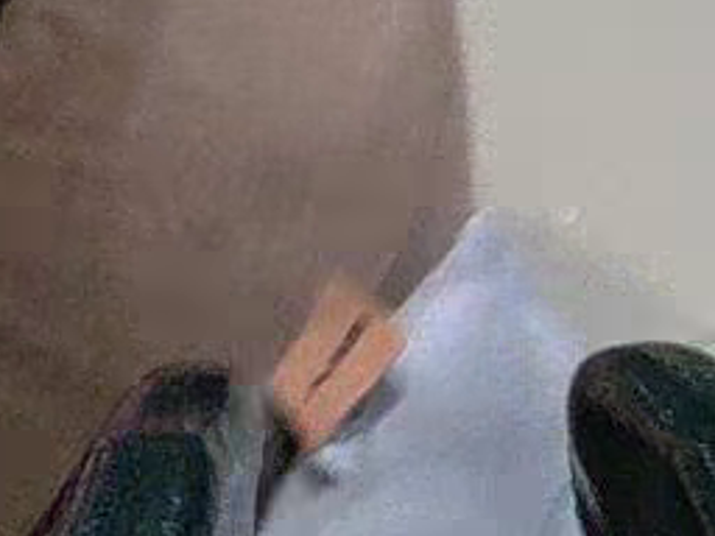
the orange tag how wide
1.8 inches
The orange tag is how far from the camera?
14.0 inches
